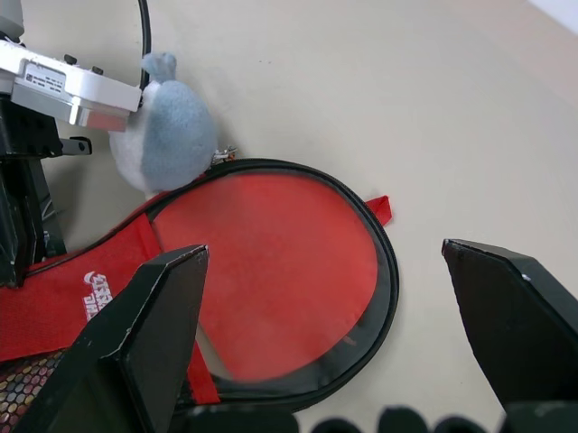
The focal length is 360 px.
A straight line from the spot at (210, 161) to the small pale blue-grey wad near (167, 135) would be two inches long.
Of the small pale blue-grey wad near (167, 135) and the spot at (559, 302), the camera is closer to the spot at (559, 302).
The spot at (88, 269) appears at a camera distance of nine inches.
The nearer to the camera, of the spot at (113, 112) and the spot at (210, 161), is the spot at (113, 112).
The spot at (164, 411) appears at a camera distance of three inches.
